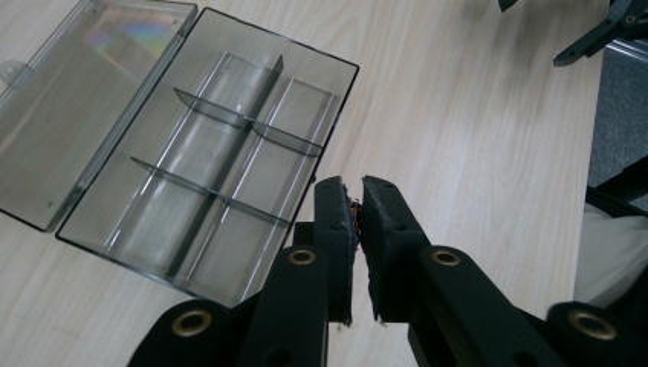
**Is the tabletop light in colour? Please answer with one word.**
Yes

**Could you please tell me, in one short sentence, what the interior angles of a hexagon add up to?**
The interior angles of a hexagon add up to 720 degrees.

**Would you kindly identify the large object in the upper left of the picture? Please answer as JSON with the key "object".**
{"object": "open, see-through plastic box with compartments"}

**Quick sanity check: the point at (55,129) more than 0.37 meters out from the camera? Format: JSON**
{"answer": false}

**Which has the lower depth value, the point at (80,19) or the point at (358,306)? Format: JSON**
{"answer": "point at (358,306)"}

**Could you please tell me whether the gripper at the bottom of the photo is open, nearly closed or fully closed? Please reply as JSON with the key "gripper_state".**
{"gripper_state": "nearly closed"}

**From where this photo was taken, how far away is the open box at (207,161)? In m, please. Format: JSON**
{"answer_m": 0.252}

